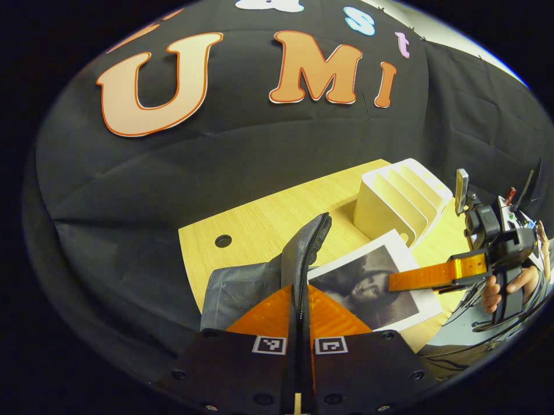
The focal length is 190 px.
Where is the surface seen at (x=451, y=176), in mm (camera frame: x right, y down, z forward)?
(1259, -277, 877)

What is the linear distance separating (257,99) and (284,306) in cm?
55.2

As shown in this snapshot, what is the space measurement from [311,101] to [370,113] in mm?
361

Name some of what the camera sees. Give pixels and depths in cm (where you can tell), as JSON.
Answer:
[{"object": "grey fabric schoolbag", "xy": [239, 285], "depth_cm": 40.9}, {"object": "dark portrait cover", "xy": [372, 282]}, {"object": "pale wood-grain worktop", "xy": [268, 222], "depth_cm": 63.7}]

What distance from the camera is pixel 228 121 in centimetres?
46.4

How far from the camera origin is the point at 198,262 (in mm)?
511

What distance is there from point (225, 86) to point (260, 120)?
0.169 m

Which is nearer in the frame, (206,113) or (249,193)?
(206,113)

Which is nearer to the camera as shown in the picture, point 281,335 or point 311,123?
point 281,335

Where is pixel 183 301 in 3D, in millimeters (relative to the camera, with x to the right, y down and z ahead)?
(-385, 415, 581)

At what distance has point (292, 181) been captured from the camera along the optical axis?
30.44 inches

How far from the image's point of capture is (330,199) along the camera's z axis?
72.8 centimetres

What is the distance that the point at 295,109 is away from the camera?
52.7 centimetres

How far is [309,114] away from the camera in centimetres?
56.4

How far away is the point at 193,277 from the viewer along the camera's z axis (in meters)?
0.466

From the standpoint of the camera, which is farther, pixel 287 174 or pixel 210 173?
pixel 287 174

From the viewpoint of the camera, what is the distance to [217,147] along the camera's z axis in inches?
20.02

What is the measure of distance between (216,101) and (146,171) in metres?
0.296
